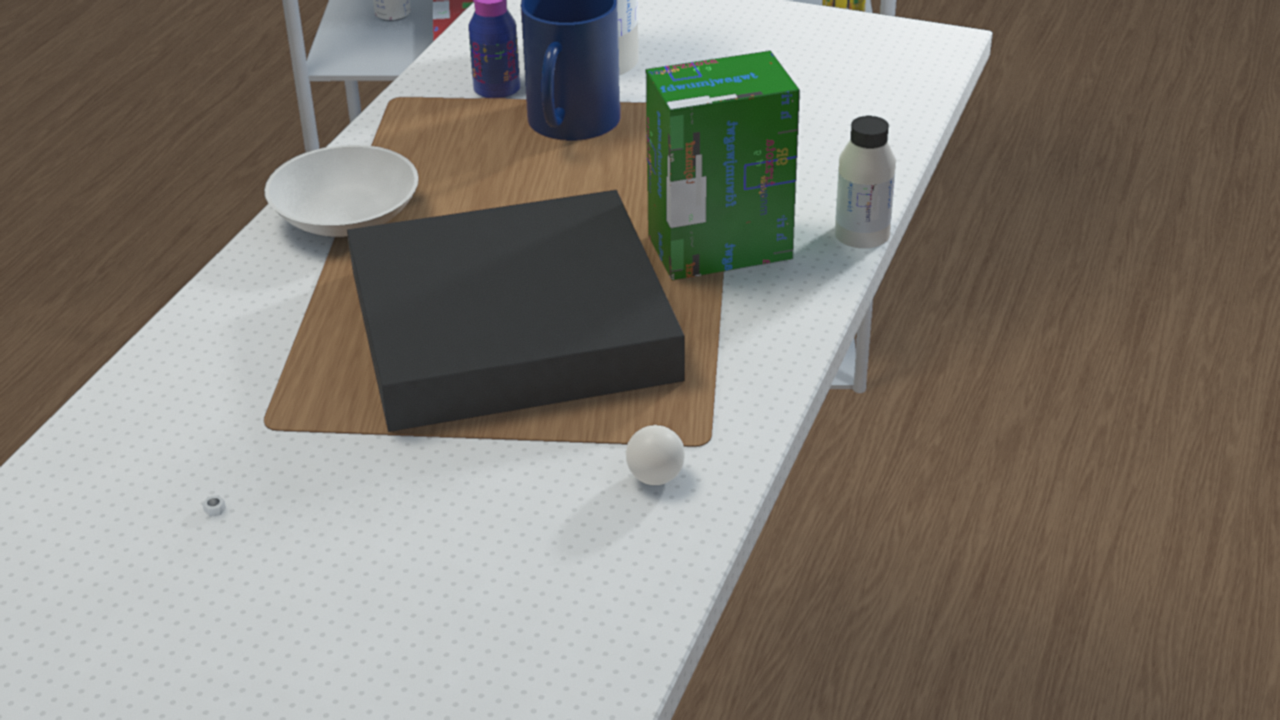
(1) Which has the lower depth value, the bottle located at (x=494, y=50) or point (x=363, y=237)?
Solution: point (x=363, y=237)
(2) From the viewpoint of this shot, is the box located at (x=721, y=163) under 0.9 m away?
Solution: no
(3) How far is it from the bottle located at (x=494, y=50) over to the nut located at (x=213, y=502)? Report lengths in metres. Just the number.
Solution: 0.57
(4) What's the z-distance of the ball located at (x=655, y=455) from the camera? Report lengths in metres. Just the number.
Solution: 1.16
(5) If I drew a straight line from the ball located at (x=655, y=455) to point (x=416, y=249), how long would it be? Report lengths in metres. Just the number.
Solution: 0.29
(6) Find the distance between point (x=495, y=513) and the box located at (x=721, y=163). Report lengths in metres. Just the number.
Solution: 0.33
